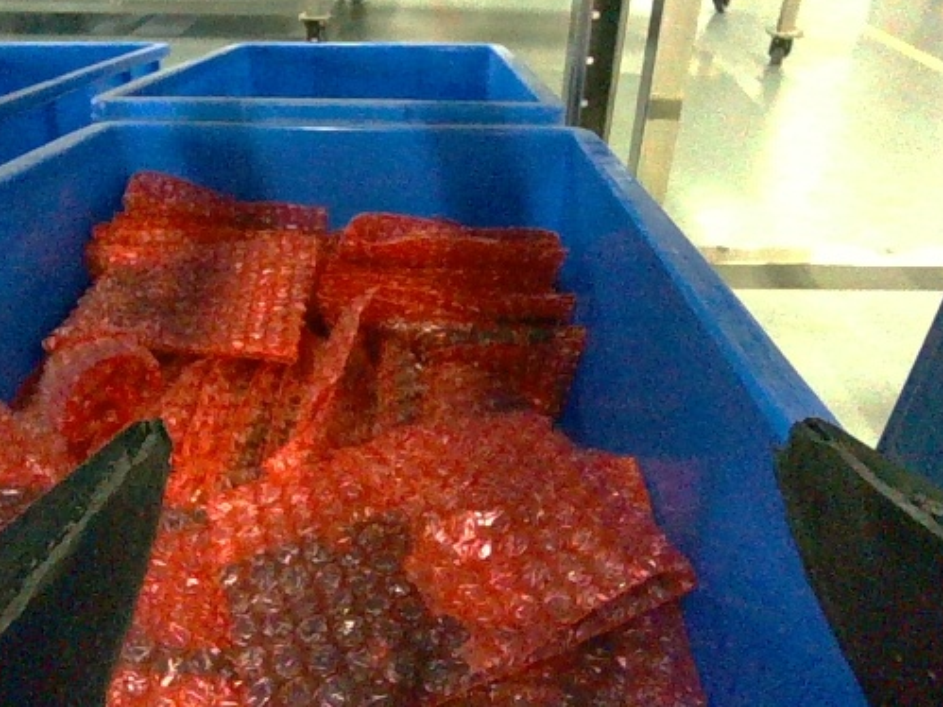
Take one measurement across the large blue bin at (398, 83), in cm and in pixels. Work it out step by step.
Real size ≈ 34.6 cm
Edge pixels: (141, 81), (543, 85)
Apparent size = √((543 − 141)² + (85 − 81)²) = 402 px
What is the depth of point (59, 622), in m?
0.072
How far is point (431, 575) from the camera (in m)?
0.240
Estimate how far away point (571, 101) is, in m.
0.820
